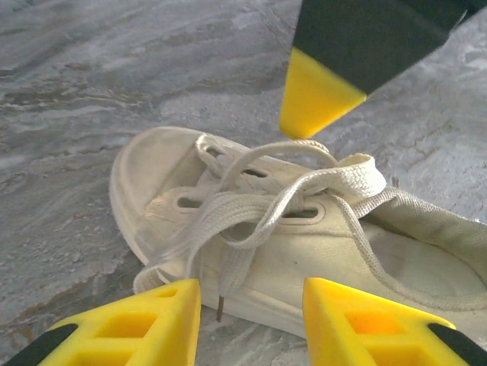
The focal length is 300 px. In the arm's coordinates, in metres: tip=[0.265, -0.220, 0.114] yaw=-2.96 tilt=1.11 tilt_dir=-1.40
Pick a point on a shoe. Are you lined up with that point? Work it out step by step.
Shoe: pixel (233, 217)
Going straight down, the gripper lands at: (249, 350)
Error right in the picture ≈ -0.008 m
Error up in the picture ≈ 0.041 m
Picture right, in the arm's axes = (cos(yaw), sin(yaw)) = (cos(-2.96), sin(-2.96)) = (-0.984, -0.181)
Picture up, in the arm's axes = (-sin(yaw), cos(yaw)) = (0.181, -0.984)
Move = error right × picture right + error up × picture up = -0.008 × (-0.984, -0.181) + 0.041 × (0.181, -0.984) = (0.015, -0.039) m
Goal = tip + move = (0.265, -0.220) + (0.015, -0.039) = (0.280, -0.259) m
Distance to move = √(0.015² + (-0.039)²) = 0.042 m
Lined up (within 0.02 m)? 0.042 ≥ 0.02, so no
